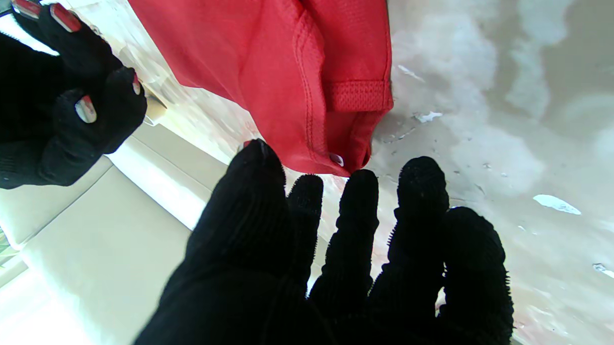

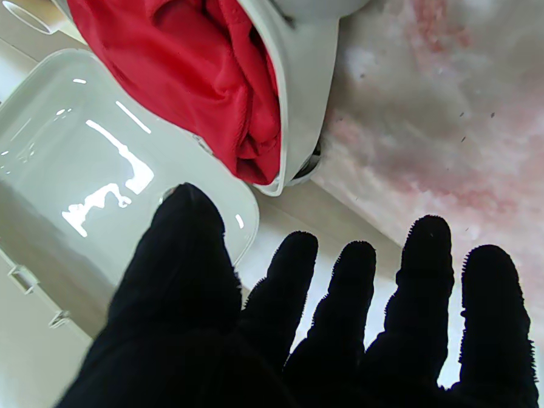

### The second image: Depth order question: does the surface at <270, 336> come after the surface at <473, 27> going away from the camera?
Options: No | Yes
No

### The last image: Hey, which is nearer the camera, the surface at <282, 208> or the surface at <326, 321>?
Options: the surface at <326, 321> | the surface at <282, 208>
the surface at <326, 321>

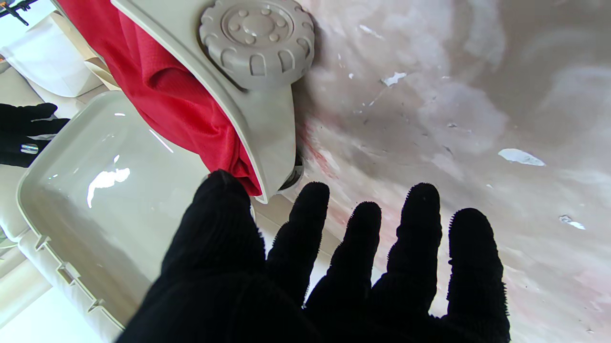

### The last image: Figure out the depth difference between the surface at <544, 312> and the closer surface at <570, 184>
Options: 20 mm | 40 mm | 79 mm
79 mm

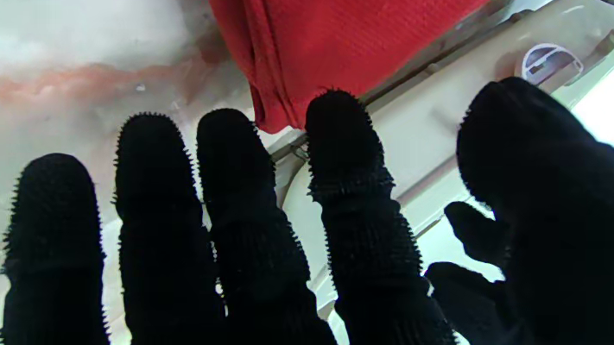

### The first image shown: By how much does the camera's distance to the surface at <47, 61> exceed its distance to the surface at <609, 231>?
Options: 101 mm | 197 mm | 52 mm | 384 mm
52 mm

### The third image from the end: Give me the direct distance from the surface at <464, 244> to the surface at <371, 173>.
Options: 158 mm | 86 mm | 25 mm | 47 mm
86 mm

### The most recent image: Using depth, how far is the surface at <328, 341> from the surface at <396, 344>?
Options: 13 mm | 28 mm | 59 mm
13 mm

